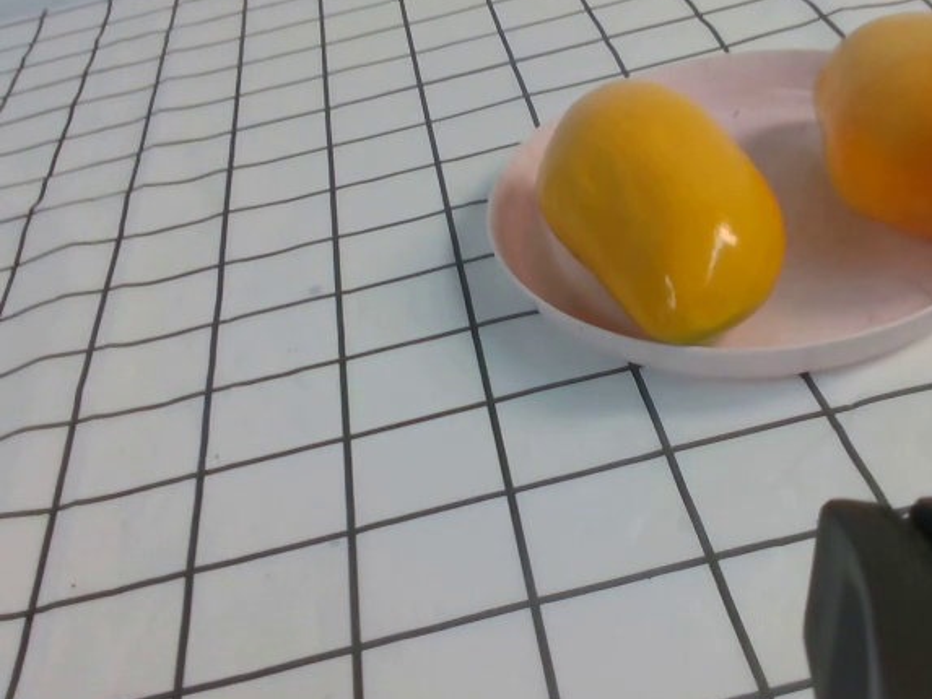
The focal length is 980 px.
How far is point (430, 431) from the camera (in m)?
0.310
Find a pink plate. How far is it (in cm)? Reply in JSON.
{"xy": [862, 288], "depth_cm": 31.7}
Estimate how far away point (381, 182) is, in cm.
42.9
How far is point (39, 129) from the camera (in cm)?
53.7
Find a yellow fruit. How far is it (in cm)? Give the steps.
Position in the image: (653, 197)
Opposite edges: (592, 273), (734, 141)
Apparent size = √((734 − 592)² + (273 − 141)²) = 194 px
Actual size ≈ 6.1 cm
Distance from the camera = focal length × actual size / apparent size = 980 × 6.1 / 194 = 30.8 cm
